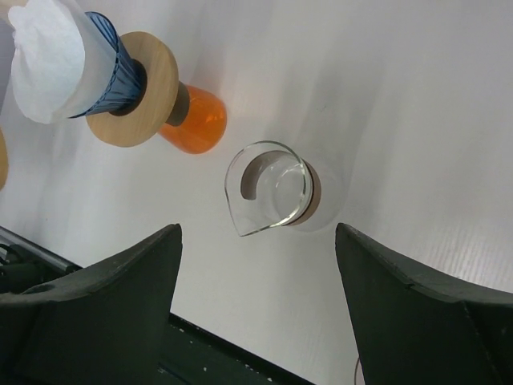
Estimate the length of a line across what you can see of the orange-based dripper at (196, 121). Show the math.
Real size: about 8.4 cm
Endpoints: (184, 151), (208, 92)
Size in the image = sqrt((208 - 184)^2 + (151 - 92)^2) = 64 px
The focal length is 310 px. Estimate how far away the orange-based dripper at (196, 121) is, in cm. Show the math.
Depth = focal length * real size / size in the image = 310 * 8.4 / 64 = 40.7 cm
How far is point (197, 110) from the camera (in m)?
0.381
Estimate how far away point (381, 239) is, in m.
0.342
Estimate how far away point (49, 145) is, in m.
0.585
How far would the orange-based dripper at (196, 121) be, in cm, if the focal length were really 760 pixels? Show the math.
Depth = focal length * real size / size in the image = 760 * 8.4 / 64 = 99.8 cm
